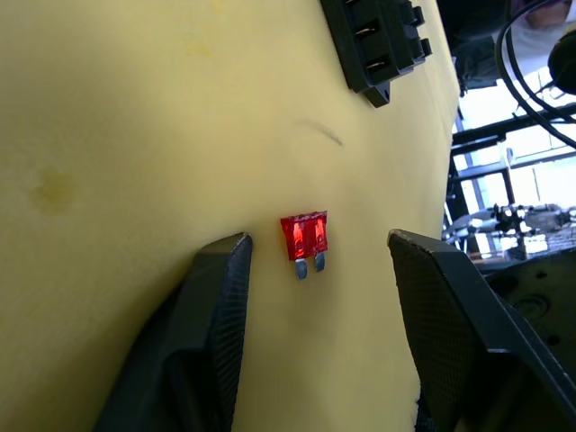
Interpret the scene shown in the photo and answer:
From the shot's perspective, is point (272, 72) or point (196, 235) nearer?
point (196, 235)

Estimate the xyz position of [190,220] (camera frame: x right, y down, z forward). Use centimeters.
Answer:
(-2.1, 0.3, 8.3)

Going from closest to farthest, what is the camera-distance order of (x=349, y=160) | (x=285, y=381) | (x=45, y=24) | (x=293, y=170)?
(x=45, y=24), (x=285, y=381), (x=293, y=170), (x=349, y=160)

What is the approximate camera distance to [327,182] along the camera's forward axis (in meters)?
0.134

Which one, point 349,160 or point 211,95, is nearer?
point 211,95

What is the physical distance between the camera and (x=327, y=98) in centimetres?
15.0

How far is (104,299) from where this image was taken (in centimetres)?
6.6

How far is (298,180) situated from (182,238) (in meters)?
0.049

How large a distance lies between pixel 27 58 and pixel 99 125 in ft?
0.049

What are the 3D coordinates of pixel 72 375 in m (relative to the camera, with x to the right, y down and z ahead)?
(-0.036, 0.029, 0.061)

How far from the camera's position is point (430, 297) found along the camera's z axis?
72mm

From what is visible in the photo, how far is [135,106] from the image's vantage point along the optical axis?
3.00 inches

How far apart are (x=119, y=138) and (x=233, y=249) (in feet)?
0.106

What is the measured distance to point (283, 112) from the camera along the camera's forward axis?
11.8 centimetres

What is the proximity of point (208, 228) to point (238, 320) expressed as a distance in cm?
2.5

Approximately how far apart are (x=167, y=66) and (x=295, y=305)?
0.072 metres

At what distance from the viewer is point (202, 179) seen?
0.287 feet

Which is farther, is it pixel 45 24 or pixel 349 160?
pixel 349 160

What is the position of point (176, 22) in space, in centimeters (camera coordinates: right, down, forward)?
(-2.6, -4.6, 8.9)

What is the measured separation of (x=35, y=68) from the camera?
6.2 cm

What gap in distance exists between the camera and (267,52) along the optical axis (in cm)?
11.8

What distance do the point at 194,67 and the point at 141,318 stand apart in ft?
0.201

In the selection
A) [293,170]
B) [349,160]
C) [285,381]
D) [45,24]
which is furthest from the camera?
[349,160]
